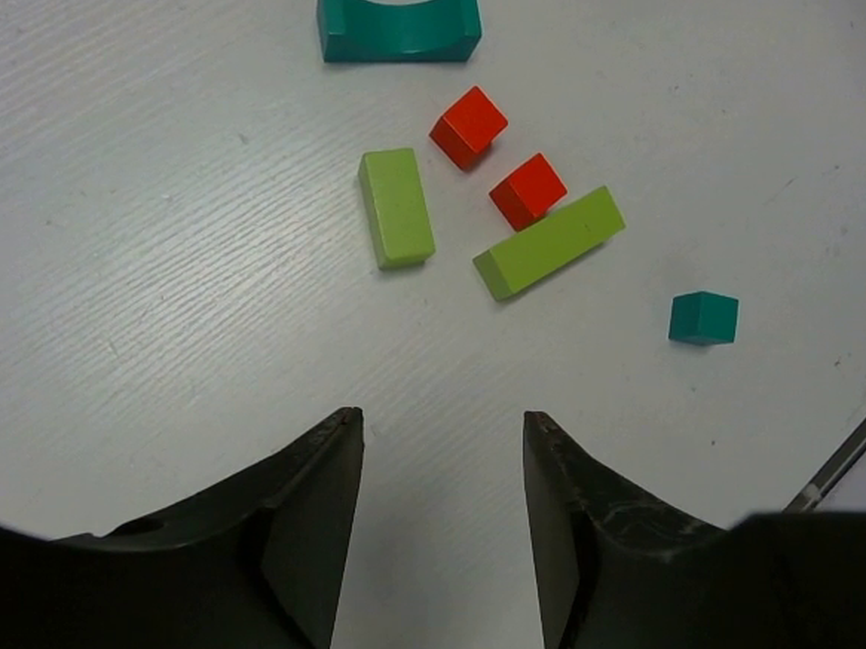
Question: Looking from the bottom of the picture upward, is the teal arch block at (361,30) seen later than the long lime green block at (585,223)?
Answer: yes

Question: Suppose the teal arch block at (361,30) gets towed away from the long lime green block at (585,223). Which side of the teal arch block at (361,30) is at the back, left or right?
Answer: right

Question: Scanning the image from right to left, is the teal arch block at (361,30) passed before the long lime green block at (585,223)?
Answer: no

